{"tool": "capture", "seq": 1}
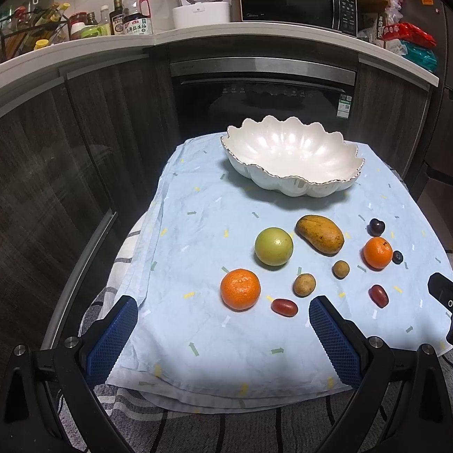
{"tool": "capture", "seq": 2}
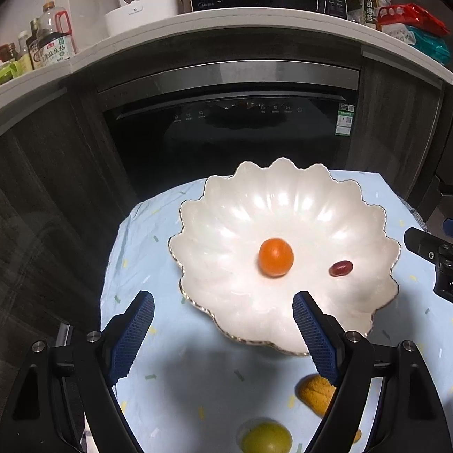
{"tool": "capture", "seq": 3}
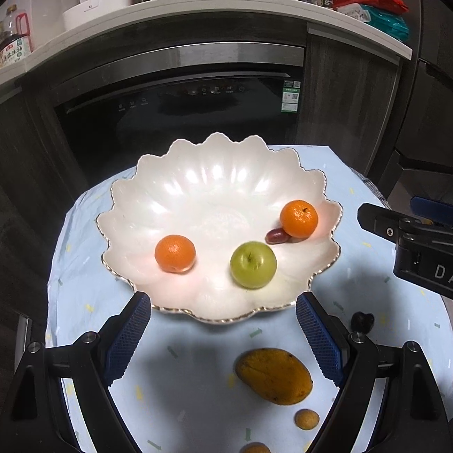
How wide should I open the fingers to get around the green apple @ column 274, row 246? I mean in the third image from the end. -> It measures about 1.9 inches.
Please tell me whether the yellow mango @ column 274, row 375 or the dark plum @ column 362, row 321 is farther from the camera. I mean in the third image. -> the dark plum
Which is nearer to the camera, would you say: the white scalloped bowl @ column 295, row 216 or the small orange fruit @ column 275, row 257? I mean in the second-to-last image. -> That would be the small orange fruit.
